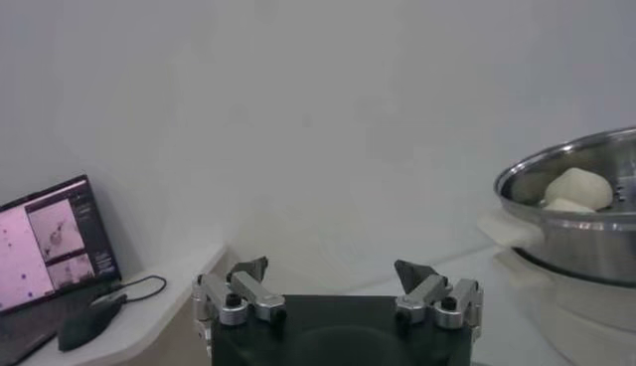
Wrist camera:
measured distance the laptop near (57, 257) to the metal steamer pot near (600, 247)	38 inches.
